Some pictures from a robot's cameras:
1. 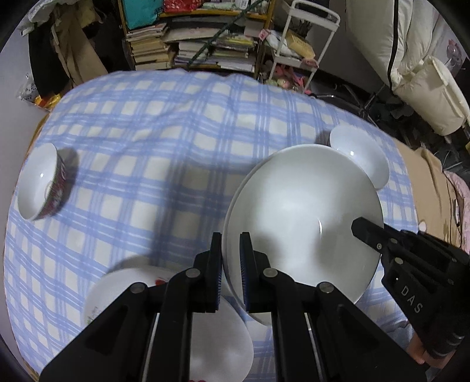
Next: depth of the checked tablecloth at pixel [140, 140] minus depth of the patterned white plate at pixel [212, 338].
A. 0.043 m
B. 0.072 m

B. 0.072 m

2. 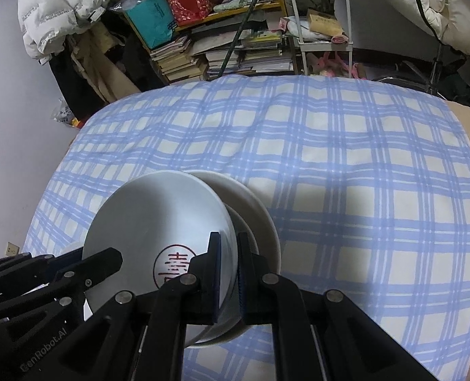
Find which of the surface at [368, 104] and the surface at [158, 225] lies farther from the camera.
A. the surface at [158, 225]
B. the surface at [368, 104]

B. the surface at [368, 104]

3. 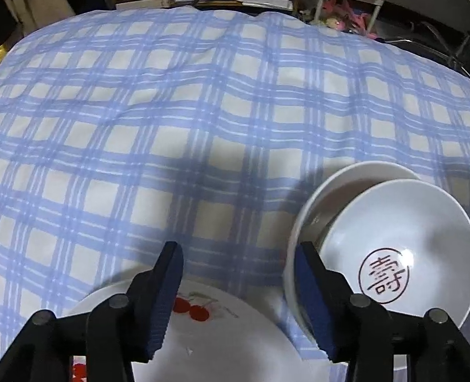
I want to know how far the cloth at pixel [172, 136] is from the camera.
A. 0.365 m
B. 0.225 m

B. 0.225 m

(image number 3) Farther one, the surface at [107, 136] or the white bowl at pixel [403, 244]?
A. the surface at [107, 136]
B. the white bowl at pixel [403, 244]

A. the surface at [107, 136]

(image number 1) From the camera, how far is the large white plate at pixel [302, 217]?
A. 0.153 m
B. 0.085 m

A. 0.153 m

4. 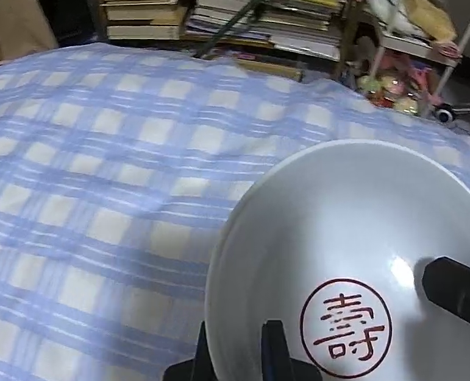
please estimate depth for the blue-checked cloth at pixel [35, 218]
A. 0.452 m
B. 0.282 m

B. 0.282 m

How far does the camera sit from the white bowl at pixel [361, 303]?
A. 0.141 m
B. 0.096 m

A. 0.141 m

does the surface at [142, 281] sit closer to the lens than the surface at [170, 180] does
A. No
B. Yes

B. Yes

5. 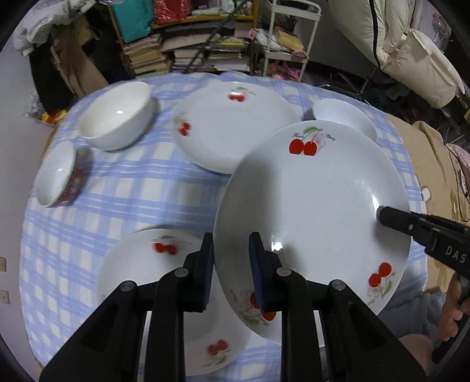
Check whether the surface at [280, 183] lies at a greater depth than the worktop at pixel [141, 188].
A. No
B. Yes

A. No

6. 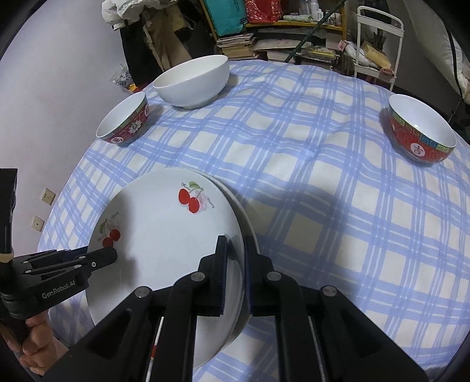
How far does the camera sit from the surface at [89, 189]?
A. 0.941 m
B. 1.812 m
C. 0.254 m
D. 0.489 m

C. 0.254 m

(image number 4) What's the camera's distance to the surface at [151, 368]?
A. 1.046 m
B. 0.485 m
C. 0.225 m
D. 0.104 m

C. 0.225 m

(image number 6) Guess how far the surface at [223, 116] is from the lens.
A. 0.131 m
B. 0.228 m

B. 0.228 m

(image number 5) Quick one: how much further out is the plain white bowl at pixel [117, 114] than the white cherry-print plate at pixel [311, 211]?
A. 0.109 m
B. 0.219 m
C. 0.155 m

A. 0.109 m

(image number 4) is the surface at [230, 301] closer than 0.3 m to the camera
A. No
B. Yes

B. Yes

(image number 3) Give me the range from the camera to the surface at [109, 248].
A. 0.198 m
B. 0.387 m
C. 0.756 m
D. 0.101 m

A. 0.198 m

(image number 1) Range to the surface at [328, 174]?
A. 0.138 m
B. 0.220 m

A. 0.138 m

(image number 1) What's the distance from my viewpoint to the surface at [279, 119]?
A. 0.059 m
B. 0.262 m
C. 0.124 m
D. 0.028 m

B. 0.262 m

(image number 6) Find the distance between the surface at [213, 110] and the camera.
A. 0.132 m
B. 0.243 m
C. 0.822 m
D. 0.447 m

B. 0.243 m

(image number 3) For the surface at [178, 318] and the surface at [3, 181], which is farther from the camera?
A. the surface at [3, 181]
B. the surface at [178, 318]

A. the surface at [3, 181]

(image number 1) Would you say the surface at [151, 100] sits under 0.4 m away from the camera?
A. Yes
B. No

A. Yes

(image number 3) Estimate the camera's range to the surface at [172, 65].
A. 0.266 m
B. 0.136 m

A. 0.266 m

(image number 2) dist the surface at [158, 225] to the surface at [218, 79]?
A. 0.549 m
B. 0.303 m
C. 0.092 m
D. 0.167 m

B. 0.303 m

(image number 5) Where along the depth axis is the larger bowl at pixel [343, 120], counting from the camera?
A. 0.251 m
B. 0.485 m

A. 0.251 m

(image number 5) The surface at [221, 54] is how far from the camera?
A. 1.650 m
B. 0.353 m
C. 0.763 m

C. 0.763 m

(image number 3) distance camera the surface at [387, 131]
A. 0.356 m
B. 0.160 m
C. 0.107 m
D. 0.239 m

D. 0.239 m

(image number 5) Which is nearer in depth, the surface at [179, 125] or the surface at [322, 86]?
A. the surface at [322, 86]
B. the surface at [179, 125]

B. the surface at [179, 125]

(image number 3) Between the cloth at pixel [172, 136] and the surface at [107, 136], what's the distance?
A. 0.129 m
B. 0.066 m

B. 0.066 m

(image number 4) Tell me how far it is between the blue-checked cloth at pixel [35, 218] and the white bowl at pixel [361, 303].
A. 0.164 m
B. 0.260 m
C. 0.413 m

B. 0.260 m

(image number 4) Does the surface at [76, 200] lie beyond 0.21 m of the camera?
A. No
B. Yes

B. Yes

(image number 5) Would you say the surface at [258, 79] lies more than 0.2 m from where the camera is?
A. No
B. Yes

B. Yes

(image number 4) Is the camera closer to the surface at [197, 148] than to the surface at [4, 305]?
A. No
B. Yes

A. No

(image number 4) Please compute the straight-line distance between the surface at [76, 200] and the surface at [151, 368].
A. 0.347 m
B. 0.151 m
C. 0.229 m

B. 0.151 m

